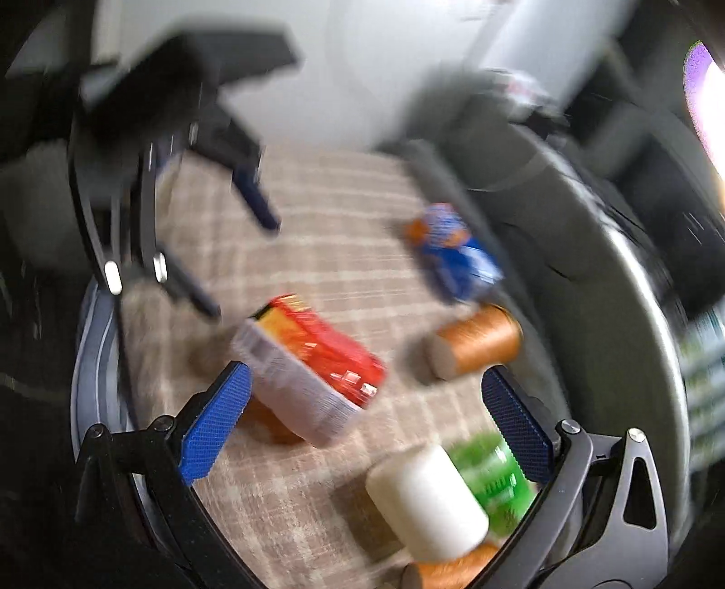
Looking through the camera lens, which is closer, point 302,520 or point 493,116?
point 302,520

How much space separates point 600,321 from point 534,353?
0.094m

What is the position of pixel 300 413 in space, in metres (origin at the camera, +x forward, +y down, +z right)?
(0.156, 0.078, -0.039)

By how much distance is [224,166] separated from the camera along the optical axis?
6.01 inches

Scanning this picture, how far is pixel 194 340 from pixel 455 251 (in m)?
0.293

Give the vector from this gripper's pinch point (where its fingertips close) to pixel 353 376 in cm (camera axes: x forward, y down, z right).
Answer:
(3.5, 1.8, -0.8)

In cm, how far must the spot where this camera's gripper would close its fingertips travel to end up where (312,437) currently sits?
7.4

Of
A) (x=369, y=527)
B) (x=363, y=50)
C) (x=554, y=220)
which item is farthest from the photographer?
(x=363, y=50)

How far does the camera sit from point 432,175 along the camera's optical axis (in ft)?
1.400

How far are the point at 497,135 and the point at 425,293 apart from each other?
281 mm

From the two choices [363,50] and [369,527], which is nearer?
[369,527]

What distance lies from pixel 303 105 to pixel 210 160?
1.143 feet

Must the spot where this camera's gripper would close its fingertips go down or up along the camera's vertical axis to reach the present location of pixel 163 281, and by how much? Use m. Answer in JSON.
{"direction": "up", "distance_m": 0.039}

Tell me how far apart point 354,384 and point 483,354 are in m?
0.153

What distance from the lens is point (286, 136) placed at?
1.471ft

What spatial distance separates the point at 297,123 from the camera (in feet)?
1.420

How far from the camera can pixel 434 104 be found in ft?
1.483

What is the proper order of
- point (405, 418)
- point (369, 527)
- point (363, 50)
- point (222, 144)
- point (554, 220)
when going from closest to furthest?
1. point (222, 144)
2. point (369, 527)
3. point (405, 418)
4. point (554, 220)
5. point (363, 50)

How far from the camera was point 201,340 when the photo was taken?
214 millimetres

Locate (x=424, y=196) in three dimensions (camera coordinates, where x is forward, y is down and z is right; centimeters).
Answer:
(44.4, -15.1, 10.1)

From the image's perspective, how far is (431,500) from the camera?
0.485ft

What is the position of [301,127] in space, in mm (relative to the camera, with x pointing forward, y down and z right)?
(442, -292, -115)

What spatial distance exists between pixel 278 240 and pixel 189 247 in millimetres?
101

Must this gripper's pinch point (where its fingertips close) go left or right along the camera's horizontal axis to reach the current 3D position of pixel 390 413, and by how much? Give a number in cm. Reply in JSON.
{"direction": "right", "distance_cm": 2.4}

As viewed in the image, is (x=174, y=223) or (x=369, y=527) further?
(x=174, y=223)

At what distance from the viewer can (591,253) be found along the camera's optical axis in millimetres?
247

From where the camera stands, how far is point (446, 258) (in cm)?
32.5
